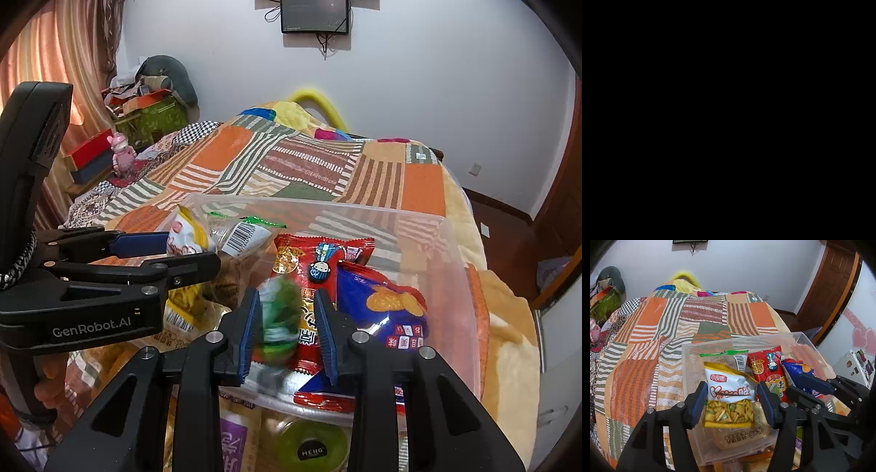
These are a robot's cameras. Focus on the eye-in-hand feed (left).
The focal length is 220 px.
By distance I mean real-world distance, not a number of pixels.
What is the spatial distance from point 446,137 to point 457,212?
121.4 centimetres

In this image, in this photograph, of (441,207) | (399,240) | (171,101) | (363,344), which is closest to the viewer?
(363,344)

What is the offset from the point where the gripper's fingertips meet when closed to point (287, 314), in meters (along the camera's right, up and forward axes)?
(0.001, -0.008, 0.002)

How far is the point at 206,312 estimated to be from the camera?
0.495ft

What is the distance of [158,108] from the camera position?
117.7cm

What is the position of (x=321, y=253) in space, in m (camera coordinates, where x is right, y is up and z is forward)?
(0.030, -0.010, 0.182)

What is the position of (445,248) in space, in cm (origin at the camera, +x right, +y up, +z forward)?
(12.5, -0.5, 14.1)

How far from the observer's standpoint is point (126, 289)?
6.7cm

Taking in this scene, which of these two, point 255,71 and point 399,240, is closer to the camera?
point 399,240

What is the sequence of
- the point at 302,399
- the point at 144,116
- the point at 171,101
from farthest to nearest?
the point at 171,101 > the point at 144,116 > the point at 302,399

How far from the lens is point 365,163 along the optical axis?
0.500m

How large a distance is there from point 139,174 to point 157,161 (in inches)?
3.93

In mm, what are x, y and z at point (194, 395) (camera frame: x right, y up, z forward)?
(-25, -43, 48)

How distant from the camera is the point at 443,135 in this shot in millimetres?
1084

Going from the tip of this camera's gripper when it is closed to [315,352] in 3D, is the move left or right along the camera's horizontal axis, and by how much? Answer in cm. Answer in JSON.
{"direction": "right", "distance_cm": 2.1}

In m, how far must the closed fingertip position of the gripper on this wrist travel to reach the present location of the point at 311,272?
0.053

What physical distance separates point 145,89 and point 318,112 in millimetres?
1277

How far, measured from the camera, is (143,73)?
109.1cm

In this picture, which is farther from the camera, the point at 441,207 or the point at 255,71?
the point at 255,71

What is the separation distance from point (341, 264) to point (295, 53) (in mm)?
1454

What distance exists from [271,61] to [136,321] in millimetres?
1563

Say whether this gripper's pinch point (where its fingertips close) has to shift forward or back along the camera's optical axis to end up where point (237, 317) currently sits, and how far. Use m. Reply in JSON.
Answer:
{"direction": "back", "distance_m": 0.036}

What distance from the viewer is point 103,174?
2.586ft

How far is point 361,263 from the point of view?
7.00 inches

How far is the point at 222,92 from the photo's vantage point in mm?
1318

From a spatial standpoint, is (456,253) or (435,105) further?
(435,105)

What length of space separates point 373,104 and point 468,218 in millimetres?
1149
